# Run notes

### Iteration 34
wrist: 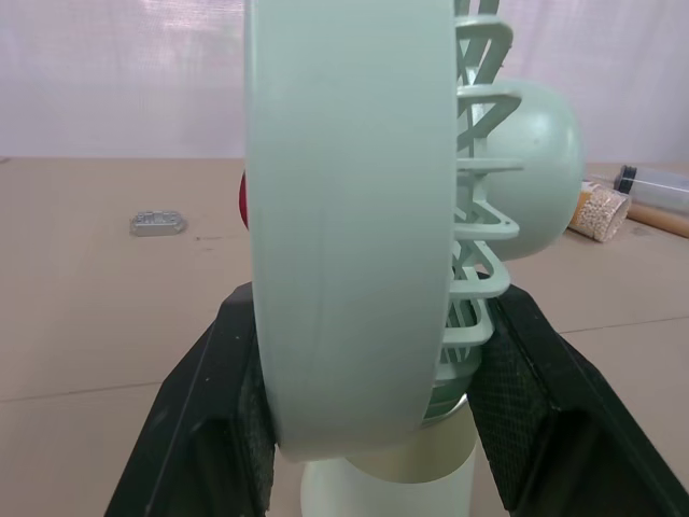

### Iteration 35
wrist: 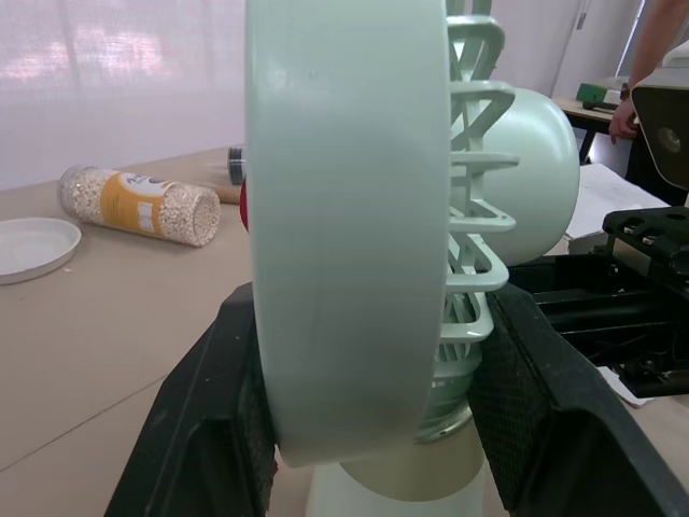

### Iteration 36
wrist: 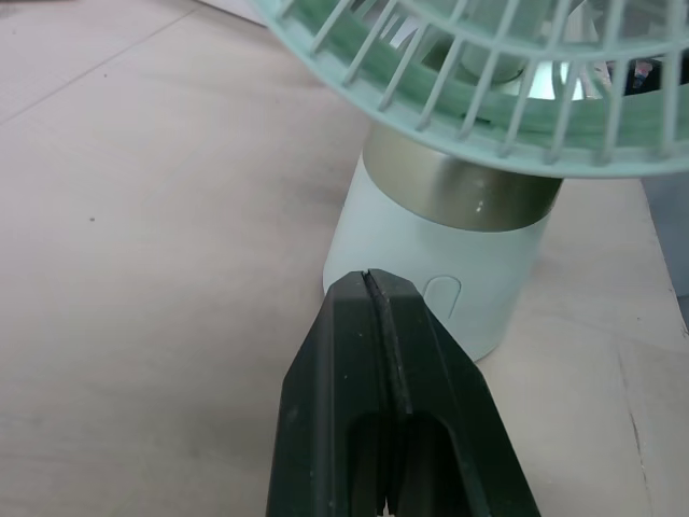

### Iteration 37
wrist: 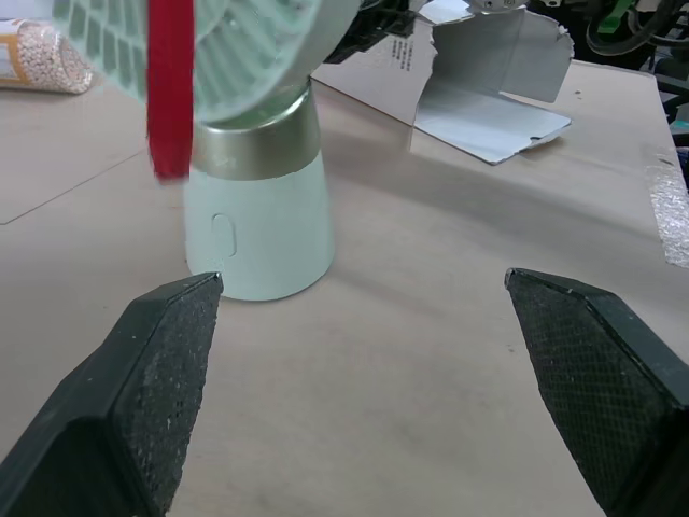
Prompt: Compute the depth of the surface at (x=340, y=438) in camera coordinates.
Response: 16.2 cm.

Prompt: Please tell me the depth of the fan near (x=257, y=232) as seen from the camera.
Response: 19.4 cm.

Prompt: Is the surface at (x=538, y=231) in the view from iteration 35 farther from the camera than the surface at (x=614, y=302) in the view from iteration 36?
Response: No.

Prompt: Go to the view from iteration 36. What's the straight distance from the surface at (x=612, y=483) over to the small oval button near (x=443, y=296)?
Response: 8.2 cm.

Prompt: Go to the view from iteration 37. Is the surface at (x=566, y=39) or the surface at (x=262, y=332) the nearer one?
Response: The surface at (x=262, y=332).

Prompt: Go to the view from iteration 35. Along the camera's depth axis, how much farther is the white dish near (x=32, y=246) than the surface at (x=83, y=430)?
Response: 14.5 cm.

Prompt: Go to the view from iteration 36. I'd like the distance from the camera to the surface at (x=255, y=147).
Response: 25.9 cm.

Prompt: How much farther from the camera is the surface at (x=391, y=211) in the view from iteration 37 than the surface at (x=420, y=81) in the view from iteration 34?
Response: 22.3 cm.

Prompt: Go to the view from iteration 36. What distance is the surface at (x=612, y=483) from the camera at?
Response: 13.7 cm.

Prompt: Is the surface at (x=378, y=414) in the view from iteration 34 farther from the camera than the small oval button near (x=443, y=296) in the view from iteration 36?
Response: No.

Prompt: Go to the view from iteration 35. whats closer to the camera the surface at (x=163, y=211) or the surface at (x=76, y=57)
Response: The surface at (x=163, y=211).

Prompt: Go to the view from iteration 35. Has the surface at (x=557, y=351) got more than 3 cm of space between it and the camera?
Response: Yes.

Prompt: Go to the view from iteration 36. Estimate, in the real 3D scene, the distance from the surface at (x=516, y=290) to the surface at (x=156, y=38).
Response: 37.7 cm.

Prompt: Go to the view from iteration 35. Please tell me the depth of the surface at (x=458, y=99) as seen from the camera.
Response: 6.7 cm.

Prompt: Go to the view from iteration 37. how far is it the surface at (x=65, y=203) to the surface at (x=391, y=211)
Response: 20.7 cm.

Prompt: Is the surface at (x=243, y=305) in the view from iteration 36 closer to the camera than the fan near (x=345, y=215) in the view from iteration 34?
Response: No.

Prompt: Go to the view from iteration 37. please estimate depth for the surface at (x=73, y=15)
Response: 12.7 cm.

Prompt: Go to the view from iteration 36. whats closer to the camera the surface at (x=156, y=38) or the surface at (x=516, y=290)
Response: The surface at (x=516, y=290).

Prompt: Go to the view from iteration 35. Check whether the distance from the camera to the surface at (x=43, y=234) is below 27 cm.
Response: No.

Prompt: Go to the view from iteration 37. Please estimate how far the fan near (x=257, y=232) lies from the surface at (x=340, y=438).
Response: 9.5 cm.

